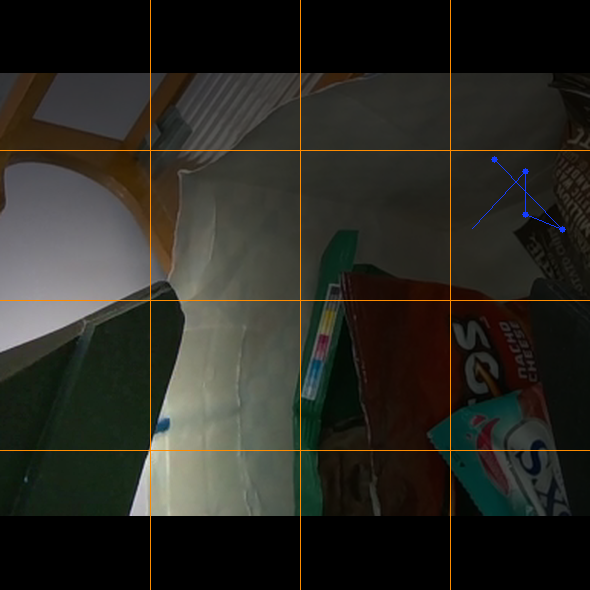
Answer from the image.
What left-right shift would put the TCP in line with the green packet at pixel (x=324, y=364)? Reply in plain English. With respect to the gripper tips, the lateral displacement of the green packet at pixel (x=324, y=364) is 0.019 metres to the left.
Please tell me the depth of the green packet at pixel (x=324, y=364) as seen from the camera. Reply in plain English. In this image, the depth of the green packet at pixel (x=324, y=364) is roughly 0.273 metres.
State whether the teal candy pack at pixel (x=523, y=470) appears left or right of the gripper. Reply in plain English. The lateral correction needed for the teal candy pack at pixel (x=523, y=470) is to the right.
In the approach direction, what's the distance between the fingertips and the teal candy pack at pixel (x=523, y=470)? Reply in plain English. To be level with the teal candy pack at pixel (x=523, y=470), the gripper must still advance 0.007 metres.
